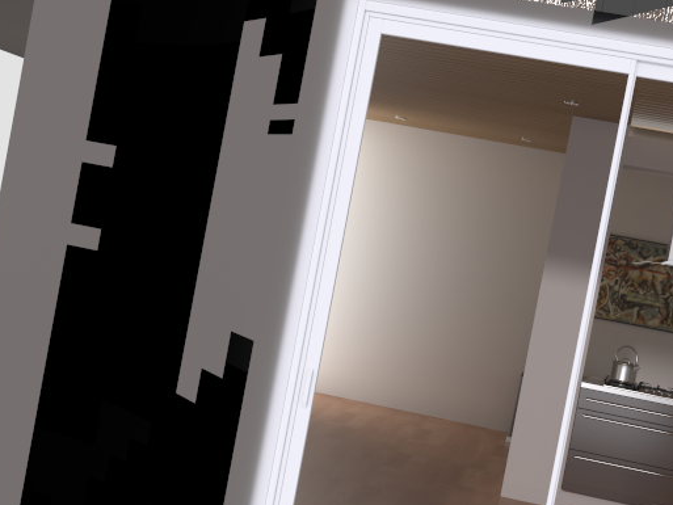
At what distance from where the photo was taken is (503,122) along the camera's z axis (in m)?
9.28

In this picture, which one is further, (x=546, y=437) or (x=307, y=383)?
(x=546, y=437)

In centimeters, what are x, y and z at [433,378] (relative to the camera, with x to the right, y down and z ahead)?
(93, 121, 1112)

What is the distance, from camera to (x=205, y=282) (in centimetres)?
492

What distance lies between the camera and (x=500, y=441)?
10.4m

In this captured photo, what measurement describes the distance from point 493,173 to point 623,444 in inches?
151

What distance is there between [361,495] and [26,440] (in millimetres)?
2834

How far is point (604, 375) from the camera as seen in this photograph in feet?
35.4

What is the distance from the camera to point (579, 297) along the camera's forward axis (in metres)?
7.97

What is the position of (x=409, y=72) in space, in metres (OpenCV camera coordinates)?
(0.47, -1.15, 7.44)

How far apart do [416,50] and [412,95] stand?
2.13 meters

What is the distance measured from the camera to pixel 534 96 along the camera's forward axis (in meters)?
7.40

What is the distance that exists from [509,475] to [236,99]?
165 inches

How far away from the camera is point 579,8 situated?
15.1 ft

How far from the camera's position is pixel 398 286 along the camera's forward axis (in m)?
11.2

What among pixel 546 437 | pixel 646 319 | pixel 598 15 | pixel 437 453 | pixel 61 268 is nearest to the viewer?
pixel 598 15

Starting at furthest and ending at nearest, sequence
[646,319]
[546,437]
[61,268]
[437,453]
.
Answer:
[646,319], [437,453], [546,437], [61,268]

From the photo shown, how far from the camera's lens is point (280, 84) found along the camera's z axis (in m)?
4.86

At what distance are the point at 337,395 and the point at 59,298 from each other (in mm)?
6485

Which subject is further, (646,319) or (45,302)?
(646,319)

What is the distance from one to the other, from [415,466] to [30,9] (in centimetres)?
421

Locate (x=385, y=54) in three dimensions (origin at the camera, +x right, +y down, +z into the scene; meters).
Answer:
(0.29, -1.17, 6.87)

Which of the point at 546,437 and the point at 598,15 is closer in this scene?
the point at 598,15
